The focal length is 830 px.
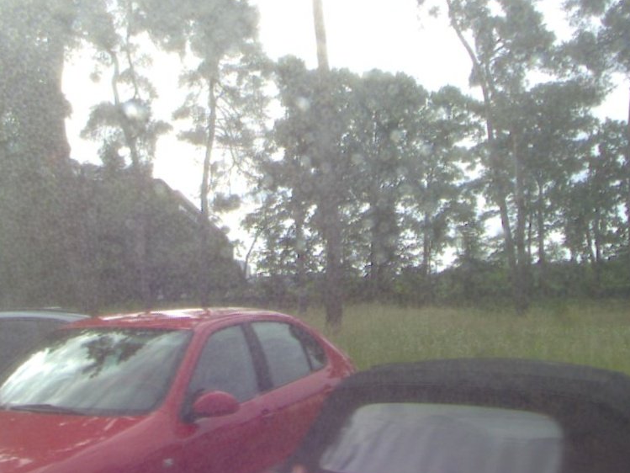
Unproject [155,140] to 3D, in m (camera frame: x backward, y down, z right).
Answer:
(-14.48, -1.61, -2.83)

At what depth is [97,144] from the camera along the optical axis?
13618mm

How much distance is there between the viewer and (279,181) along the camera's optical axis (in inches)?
2356

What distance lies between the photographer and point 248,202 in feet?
189

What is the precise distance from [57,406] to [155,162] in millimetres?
10508

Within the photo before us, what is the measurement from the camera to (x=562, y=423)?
113 inches

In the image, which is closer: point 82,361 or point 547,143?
point 82,361

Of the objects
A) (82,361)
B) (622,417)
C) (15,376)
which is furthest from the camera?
(82,361)

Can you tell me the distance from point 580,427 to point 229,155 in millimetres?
56655

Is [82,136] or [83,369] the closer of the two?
[83,369]

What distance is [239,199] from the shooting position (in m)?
59.5

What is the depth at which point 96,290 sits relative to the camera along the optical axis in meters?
16.5

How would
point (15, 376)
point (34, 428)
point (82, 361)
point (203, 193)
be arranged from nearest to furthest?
point (34, 428)
point (15, 376)
point (82, 361)
point (203, 193)

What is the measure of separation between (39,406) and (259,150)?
51.7m

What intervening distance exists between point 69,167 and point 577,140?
145ft

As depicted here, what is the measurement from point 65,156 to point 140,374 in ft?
38.6

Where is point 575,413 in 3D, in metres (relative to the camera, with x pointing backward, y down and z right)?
(-2.89, 0.59, 0.88)

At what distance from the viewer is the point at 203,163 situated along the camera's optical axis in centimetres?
5989

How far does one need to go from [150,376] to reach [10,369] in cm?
101

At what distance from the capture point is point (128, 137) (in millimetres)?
13587

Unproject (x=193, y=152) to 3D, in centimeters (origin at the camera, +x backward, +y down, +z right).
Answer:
(-5991, -582, -891)

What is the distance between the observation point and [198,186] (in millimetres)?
56935

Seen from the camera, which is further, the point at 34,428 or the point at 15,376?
the point at 15,376
